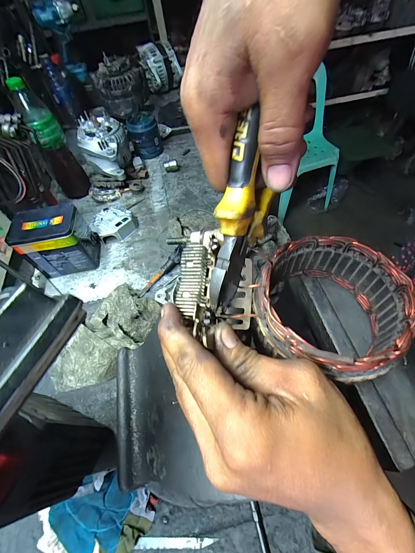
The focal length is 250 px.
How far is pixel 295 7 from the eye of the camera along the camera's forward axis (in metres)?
0.097

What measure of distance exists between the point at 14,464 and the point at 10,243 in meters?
0.451

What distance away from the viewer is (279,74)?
4.29 inches

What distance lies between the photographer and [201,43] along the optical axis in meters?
0.119

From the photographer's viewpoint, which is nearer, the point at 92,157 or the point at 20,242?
the point at 20,242

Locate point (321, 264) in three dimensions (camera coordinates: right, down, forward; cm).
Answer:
(10.8, -1.0, 23.0)

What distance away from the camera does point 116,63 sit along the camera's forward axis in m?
0.850

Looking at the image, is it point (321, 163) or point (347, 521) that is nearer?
point (347, 521)

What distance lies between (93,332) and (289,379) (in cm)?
40.4

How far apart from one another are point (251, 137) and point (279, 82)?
0.092ft

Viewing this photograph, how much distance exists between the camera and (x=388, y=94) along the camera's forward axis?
6.746 ft

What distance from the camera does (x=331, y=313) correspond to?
0.742 ft

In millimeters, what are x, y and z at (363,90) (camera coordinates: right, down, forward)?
(1271, -1509, 2027)

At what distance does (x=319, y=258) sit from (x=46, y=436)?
0.900ft

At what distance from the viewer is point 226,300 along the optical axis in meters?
0.170

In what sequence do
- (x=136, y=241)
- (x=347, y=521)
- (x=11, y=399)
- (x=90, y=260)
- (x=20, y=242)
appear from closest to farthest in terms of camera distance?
(x=11, y=399) < (x=347, y=521) < (x=20, y=242) < (x=90, y=260) < (x=136, y=241)

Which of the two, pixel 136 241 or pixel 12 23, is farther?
pixel 12 23

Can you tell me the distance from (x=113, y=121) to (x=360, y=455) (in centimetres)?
85.8

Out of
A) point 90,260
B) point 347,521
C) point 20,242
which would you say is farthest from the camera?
point 90,260

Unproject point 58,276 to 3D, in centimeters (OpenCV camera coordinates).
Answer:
(-35.1, 0.3, 59.9)

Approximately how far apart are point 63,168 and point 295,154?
73.2cm

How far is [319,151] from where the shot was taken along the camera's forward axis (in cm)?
164.1

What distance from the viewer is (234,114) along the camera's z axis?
133 millimetres
